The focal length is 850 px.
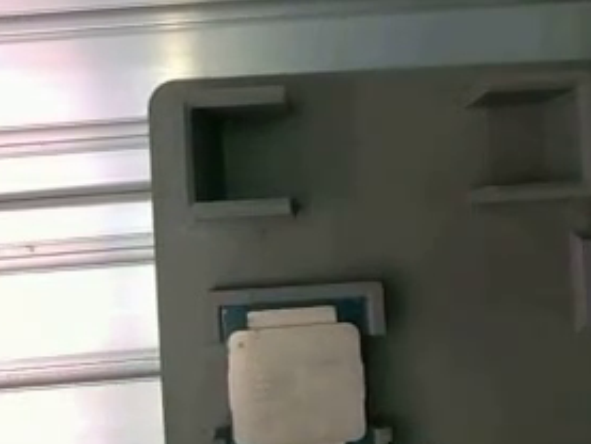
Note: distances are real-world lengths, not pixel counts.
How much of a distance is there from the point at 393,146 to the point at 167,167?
7.7 centimetres

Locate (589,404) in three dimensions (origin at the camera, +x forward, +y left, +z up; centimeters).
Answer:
(28.7, -10.1, -6.2)

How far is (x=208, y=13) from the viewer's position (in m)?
0.292

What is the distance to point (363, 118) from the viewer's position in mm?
286

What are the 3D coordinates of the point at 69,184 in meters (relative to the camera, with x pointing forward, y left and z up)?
(0.296, 0.077, 0.013)

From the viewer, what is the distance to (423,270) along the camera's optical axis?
287 millimetres

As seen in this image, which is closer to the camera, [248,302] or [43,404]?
[248,302]

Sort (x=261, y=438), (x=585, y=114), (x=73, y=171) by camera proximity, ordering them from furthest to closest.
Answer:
(x=73, y=171) → (x=261, y=438) → (x=585, y=114)

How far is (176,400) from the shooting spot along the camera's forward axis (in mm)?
290

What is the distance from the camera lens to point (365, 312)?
10.90 inches

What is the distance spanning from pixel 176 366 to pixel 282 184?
70 mm

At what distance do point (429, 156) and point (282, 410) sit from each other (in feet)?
0.317

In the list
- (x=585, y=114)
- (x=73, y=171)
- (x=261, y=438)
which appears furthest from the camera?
(x=73, y=171)

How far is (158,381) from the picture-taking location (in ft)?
0.967

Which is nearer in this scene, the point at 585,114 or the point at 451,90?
the point at 585,114

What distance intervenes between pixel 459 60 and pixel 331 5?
0.049 meters

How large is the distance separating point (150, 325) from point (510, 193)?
0.130 meters

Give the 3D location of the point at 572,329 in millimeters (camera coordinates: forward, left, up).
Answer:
(286, -95, -37)

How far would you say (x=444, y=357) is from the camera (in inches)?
11.33

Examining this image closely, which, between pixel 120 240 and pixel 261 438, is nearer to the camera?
pixel 261 438

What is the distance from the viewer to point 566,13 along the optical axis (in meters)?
0.288

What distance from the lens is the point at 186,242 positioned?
11.36 inches
